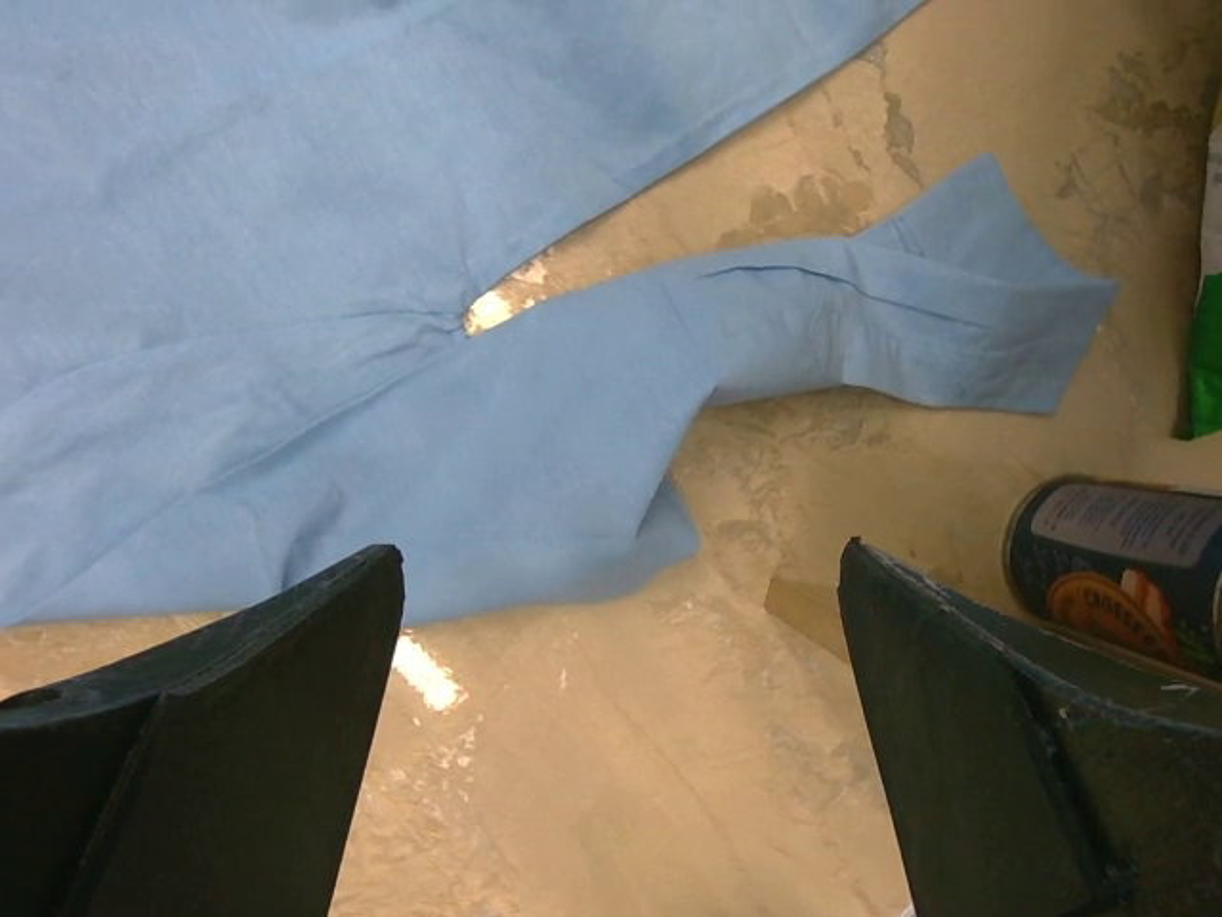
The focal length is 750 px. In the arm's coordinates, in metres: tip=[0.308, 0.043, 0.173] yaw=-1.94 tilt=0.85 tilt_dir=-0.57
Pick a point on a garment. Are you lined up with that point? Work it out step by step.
Garment: pixel (249, 396)
Spot straight below the gripper: (547, 505)
Gap right in the picture ≈ -0.106 m
Gap up in the picture ≈ 0.037 m
Picture right, in the arm's axes = (cos(yaw), sin(yaw)) = (cos(-1.94), sin(-1.94)) = (-0.361, -0.933)
Picture up, in the arm's axes = (-sin(yaw), cos(yaw)) = (0.933, -0.361)
Move = gap right × picture right + gap up × picture up = -0.106 × (-0.361, -0.933) + 0.037 × (0.933, -0.361) = (0.073, 0.086) m
New position = tip + move = (0.308, 0.043) + (0.073, 0.086) = (0.381, 0.129) m
Length of the move = √(0.073² + 0.086²) = 0.113 m
Lined up (within 0.02 m)? 0.113 ≥ 0.02, so no
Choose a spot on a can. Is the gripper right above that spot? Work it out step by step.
Can: pixel (1110, 558)
Spot straight below the gripper: (547, 505)
Gap right in the picture ≈ 0.226 m
Gap up in the picture ≈ -0.025 m
Picture right, in the arm's axes = (cos(yaw), sin(yaw)) = (cos(-1.94), sin(-1.94)) = (-0.361, -0.933)
Picture up, in the arm's axes = (-sin(yaw), cos(yaw)) = (0.933, -0.361)
Move = gap right × picture right + gap up × picture up = 0.226 × (-0.361, -0.933) + (-0.025) × (0.933, -0.361) = (-0.105, -0.202) m
New position = tip + move = (0.308, 0.043) + (-0.105, -0.202) = (0.203, -0.159) m
Length of the move = √((-0.105)² + (-0.202)²) = 0.228 m
Lined up (within 0.02 m)? 0.228 ≥ 0.02, so no
